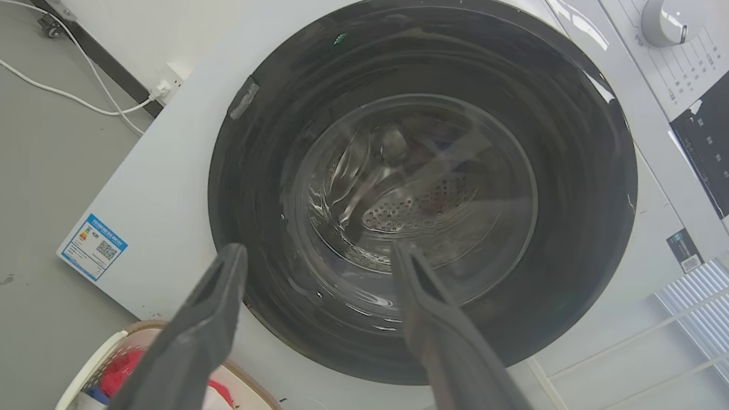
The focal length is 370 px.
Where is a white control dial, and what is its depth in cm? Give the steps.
Pixel: (671, 16)
Edges: (641, 22), (696, 11)
Size in pixels = sqrt((696 - 641)**2 + (22 - 11)**2) = 56 px
Real size ~ 5.4 cm
Distance = focal length * real size / size in pixels = 370 * 5.4 / 56 = 35.7 cm
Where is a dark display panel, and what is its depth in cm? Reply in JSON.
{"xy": [719, 145], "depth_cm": 40.0}
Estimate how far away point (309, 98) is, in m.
0.401
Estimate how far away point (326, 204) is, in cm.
50.9
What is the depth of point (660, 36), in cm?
34.9
